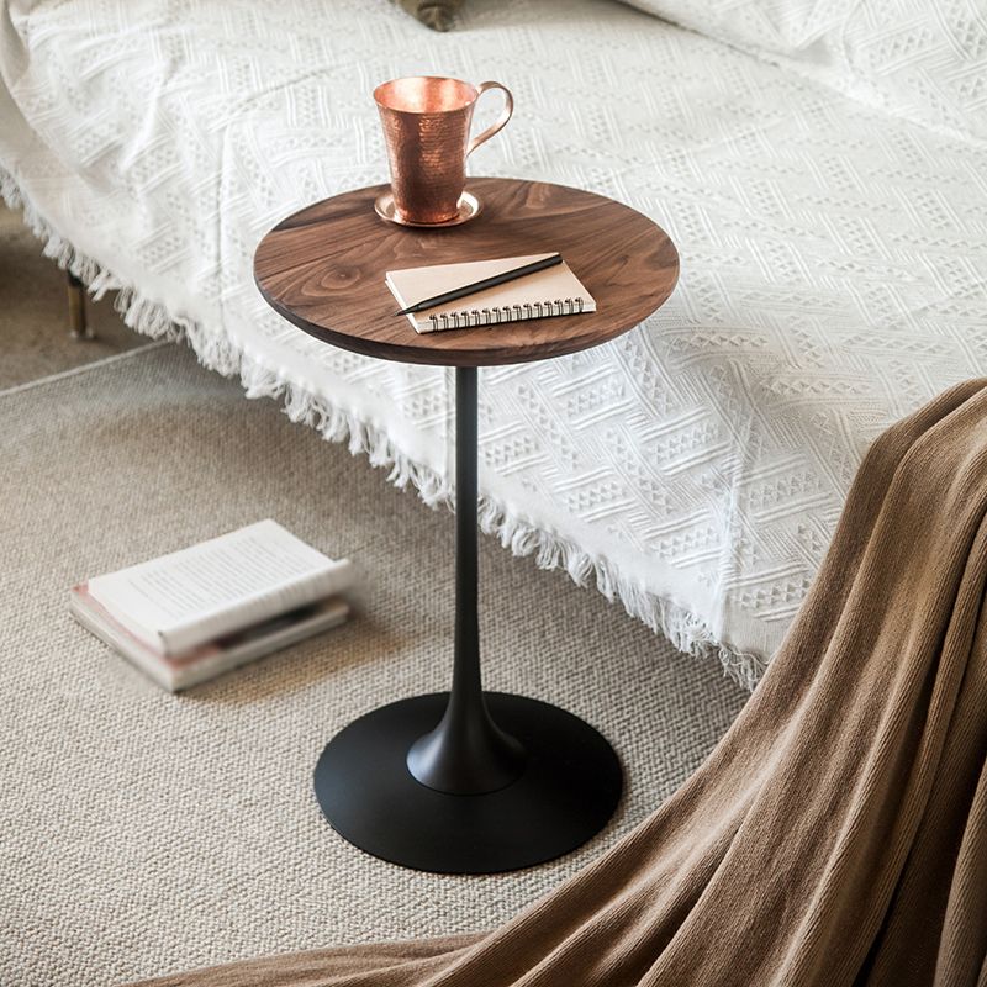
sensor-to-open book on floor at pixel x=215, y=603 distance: 2.19 meters
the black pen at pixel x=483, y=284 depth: 1.75 meters
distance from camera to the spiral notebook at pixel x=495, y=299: 1.74 meters
